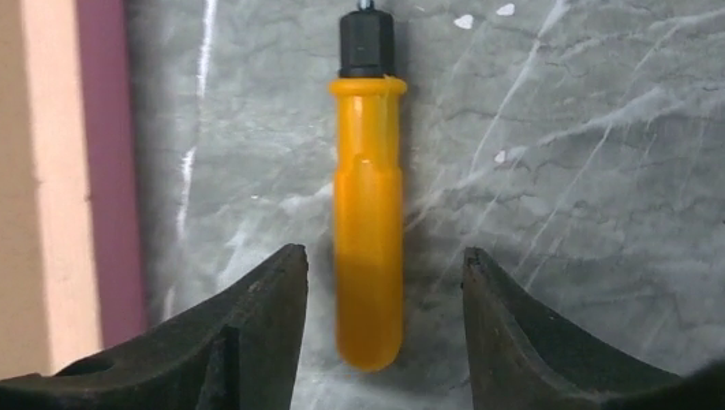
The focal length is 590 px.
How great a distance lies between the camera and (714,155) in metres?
0.137

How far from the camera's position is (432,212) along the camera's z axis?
0.506ft

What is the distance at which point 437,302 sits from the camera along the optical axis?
156mm

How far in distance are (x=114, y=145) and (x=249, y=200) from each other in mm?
38

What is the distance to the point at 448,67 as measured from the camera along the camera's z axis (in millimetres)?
150

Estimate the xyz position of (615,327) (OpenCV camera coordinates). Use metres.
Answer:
(0.064, 0.031, 0.146)

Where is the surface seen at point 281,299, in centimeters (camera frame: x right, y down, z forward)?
(-1.6, 1.9, 12.1)

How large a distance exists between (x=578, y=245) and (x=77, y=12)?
13.8 cm

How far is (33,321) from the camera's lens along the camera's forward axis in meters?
0.176

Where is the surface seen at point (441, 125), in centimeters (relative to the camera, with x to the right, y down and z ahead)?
(2.1, -2.1, 15.2)

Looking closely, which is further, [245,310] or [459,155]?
[459,155]

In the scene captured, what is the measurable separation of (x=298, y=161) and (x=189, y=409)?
0.313 ft

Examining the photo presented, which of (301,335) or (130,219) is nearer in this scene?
(301,335)

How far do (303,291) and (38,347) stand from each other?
85 millimetres

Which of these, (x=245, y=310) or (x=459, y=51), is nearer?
(x=245, y=310)

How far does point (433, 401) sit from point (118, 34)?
13.0 cm

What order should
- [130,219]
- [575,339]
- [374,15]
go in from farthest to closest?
[130,219]
[374,15]
[575,339]

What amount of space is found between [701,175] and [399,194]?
0.074 metres

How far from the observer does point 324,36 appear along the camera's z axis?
15.7 centimetres

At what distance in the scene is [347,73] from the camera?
0.141 m

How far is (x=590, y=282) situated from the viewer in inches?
5.77

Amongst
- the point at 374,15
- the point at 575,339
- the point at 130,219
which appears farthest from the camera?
the point at 130,219

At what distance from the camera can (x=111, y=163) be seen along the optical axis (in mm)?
161
